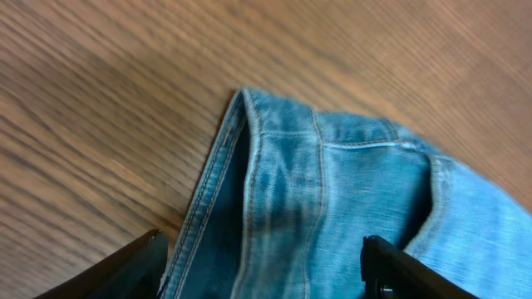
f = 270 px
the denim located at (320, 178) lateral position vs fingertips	right: 2.6 cm
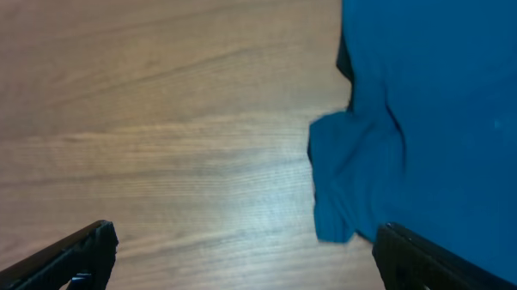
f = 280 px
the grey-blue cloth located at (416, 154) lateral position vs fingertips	right: 19.7 cm
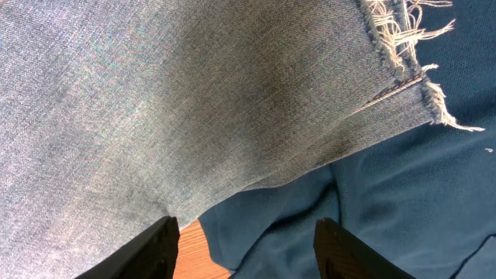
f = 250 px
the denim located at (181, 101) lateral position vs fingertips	left: 3.8 cm
